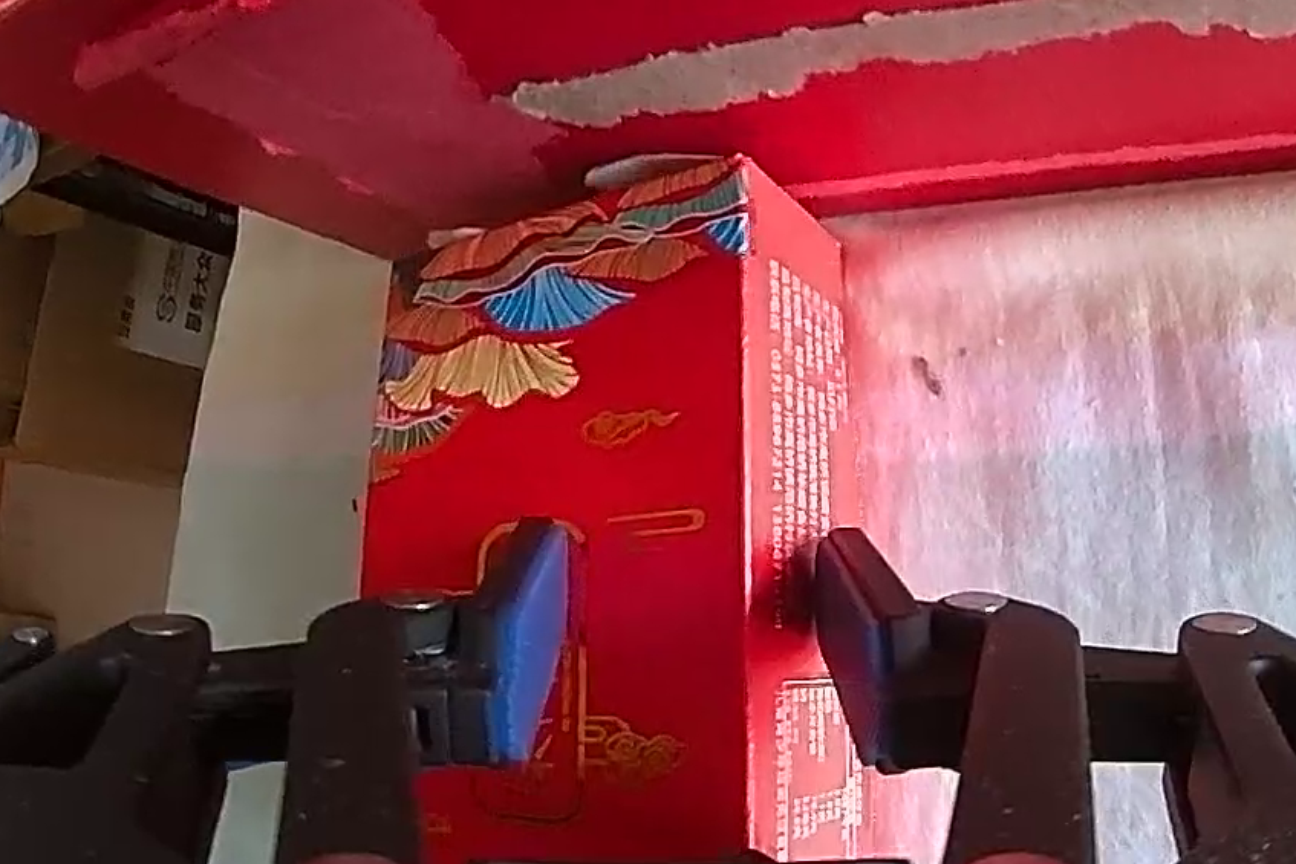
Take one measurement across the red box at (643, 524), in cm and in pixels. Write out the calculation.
Real size ≈ 7.9 cm
Edge pixels: (367, 538), (851, 514)
Size in the image = √((851 - 367)² + (538 - 514)²) = 485 px
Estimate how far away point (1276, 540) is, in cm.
14.5
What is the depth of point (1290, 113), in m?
0.14
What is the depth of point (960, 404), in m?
0.18
